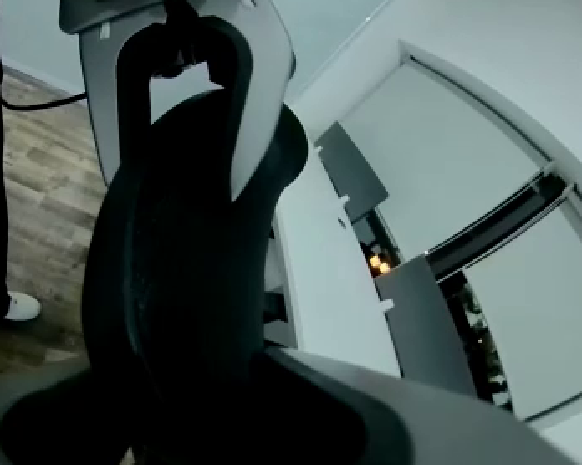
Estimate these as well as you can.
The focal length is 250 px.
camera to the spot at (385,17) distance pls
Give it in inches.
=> Roughly 61 in.
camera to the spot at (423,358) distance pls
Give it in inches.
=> Roughly 38 in.
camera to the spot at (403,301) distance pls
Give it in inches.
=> Roughly 44 in.
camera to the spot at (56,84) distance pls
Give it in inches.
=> Roughly 45 in.
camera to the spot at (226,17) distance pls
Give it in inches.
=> Roughly 4 in.
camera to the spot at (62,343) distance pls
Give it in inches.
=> Roughly 27 in.
